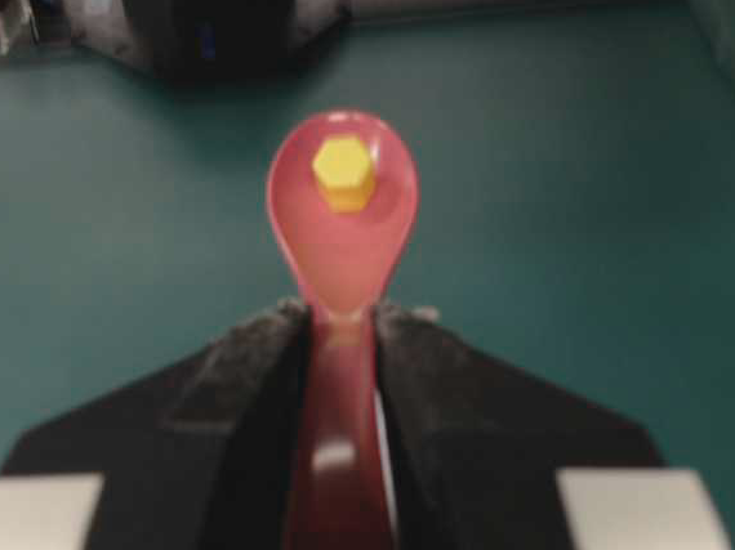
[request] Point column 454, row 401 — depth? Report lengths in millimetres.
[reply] 103
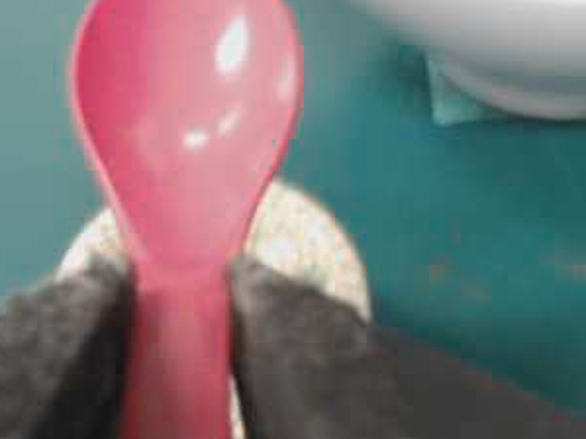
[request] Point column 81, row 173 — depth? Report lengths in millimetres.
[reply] 312
